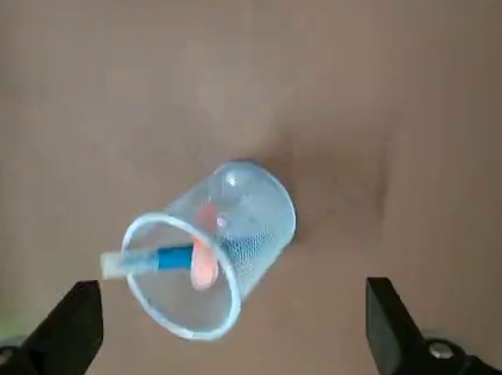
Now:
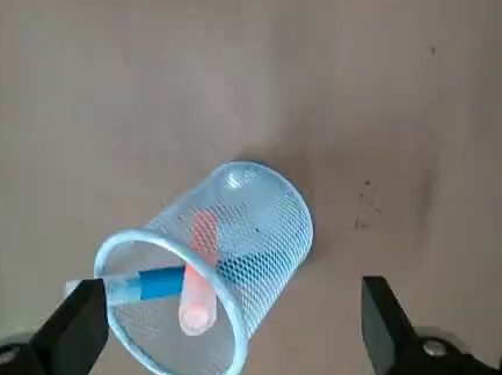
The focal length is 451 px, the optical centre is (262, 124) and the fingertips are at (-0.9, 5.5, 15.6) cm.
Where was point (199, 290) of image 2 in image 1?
[205, 258]
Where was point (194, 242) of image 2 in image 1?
[200, 223]
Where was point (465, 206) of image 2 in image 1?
[412, 196]
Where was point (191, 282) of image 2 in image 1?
[199, 254]
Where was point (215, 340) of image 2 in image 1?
[215, 303]
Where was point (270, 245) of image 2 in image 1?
[261, 232]
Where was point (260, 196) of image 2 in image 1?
[253, 192]
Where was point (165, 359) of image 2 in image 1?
[175, 316]
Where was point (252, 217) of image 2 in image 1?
[247, 209]
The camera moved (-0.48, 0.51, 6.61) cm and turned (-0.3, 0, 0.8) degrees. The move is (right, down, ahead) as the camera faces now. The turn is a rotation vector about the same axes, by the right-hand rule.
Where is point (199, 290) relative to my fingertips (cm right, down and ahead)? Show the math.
In image 1: (205, 258)
Lens distortion: small
With the camera's turn undone = (205, 258) rotated by (0.3, 0, -0.8) degrees = (207, 256)
Disparity in y = 256 − 290 = -34 px
Pixels from centre = 256 − 124 = 132 px
Depth = (focal length × move down − pixels from centre × move ahead) / disparity = (451 × 0.51 − 132 × 6.61) / (-34) = (230.01 − 872.52) / (-34) = -642.51 / (-34) = 18.9 cm
Right of the camera = (x − centre x) × depth / focal length = (199 − 262) × 18.9 / 451 = -2.6 cm
Down from the camera = (y − centre y) × depth / focal length = (290 − 124) × 18.9 / 451 = 7.0 cm
From the fingertips = (right, down, depth) − fingertips = (-2.6, 7.0, 18.9) − (-0.9, 5.5, 15.6) = (-1.7, 1.5, 3.3) cm
Would closing now pinch that exact spot? no
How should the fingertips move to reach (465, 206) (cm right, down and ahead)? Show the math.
In image 1: (412, 196)
Lens distortion: small
With the camera's turn undone = (412, 196) rotated by (0.3, 0, -0.8) degrees = (413, 191)
Disparity in x = 413 − 465 = -52 px
Pixels from centre = 413 − 262 = 151 px
Depth = (focal length × move right − pixels from centre × move ahead) / disparity = (451 × (-0.48) − 151 × 6.61) / (-52) = (-216.48 − 998.11) / (-52) = -1214.59 / (-52) = 23.4 cm
Right of the camera = (x − centre x) × depth / focal length = (465 − 262) × 23.4 / 451 = 10.5 cm
Down from the camera = (y − centre y) × depth / focal length = (206 − 124) × 23.4 / 451 = 4.3 cm
From the fingertips = (right, down, depth) − fingertips = (10.5, 4.3, 23.4) − (-0.9, 5.5, 15.6) = (11.4, -1.2, 7.8) cm
Would closing now pinch that exact spot? no
